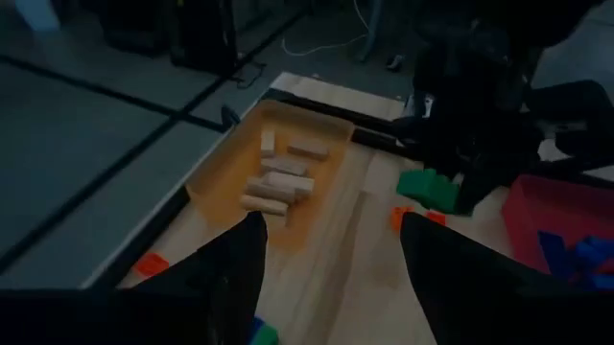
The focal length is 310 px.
pixel column 281, row 170 camera range - 0.52 m
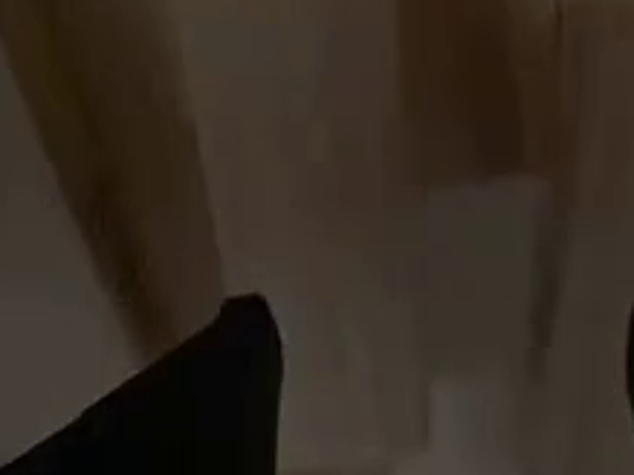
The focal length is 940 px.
pixel column 154, row 276 camera range - 0.14 m
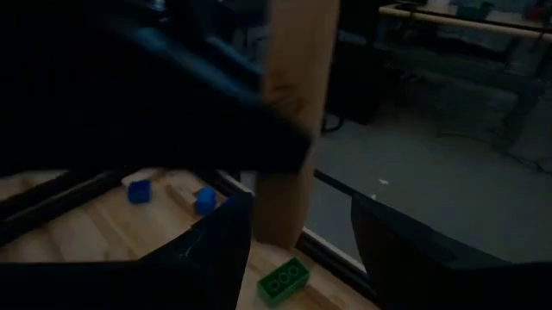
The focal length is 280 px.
pixel column 470, row 128 camera range - 2.38 m
